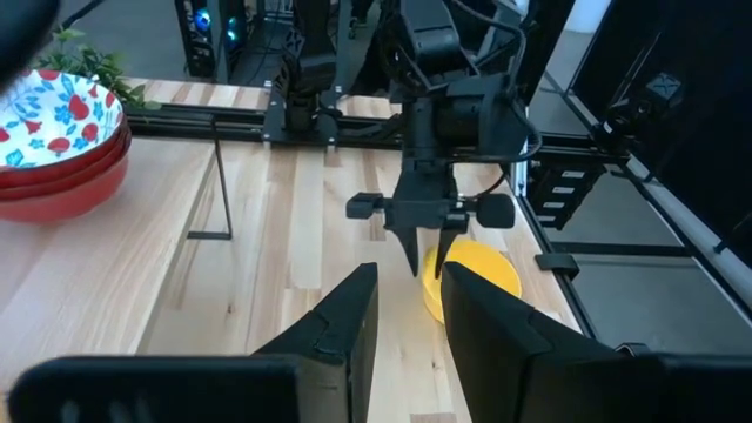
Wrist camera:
To bring the top floral bowl located at (61, 112) to the middle of the view, should the image content be dragged left or right?
[A] right [B] left
Answer: [A] right
If the top floral bowl located at (61, 112) were pushed a little toward the right edge of the frame, would it get farther from the centre?
[A] yes [B] no
Answer: [B] no
